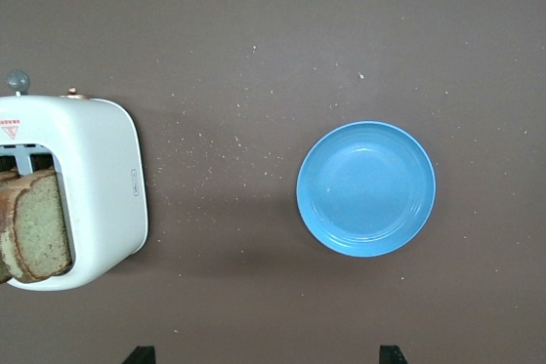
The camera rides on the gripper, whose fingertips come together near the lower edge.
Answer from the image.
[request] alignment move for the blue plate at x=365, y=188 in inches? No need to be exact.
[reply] 5 inches to the right, 2 inches up
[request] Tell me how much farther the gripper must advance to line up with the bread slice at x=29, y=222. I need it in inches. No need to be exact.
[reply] approximately 8 inches
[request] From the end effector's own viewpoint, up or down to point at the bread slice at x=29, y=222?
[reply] up
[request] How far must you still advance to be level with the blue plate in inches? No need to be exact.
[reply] approximately 16 inches
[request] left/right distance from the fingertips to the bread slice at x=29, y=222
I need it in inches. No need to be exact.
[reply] 10 inches to the left
